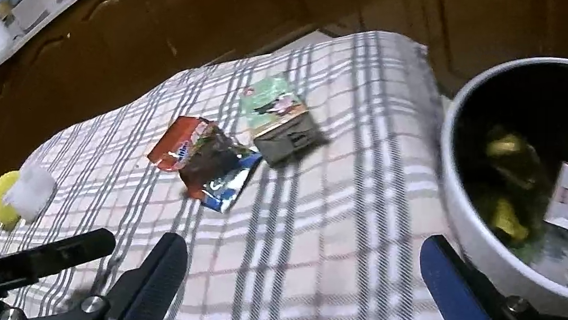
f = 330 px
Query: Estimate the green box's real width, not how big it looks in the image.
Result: 4.9 centimeters
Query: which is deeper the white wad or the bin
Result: the white wad
